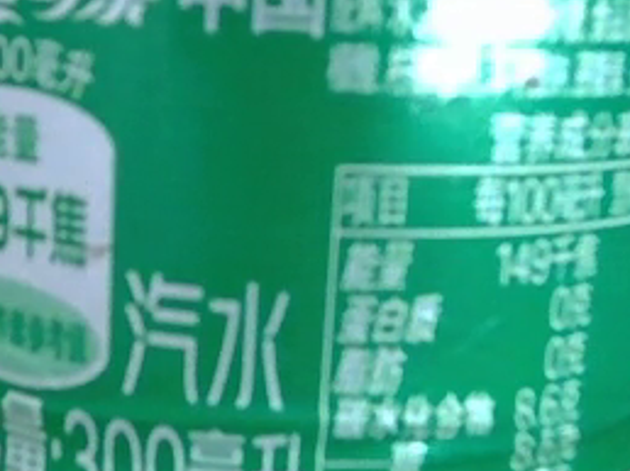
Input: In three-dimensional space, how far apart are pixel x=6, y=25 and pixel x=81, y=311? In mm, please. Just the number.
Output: 16
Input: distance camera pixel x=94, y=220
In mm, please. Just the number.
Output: 51
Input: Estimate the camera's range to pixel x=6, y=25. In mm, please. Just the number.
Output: 49
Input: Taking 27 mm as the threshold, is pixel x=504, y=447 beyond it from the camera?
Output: Yes.
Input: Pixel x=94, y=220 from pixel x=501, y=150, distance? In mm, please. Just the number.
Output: 22
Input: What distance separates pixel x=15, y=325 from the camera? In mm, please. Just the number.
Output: 54
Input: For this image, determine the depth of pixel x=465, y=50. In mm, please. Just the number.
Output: 50
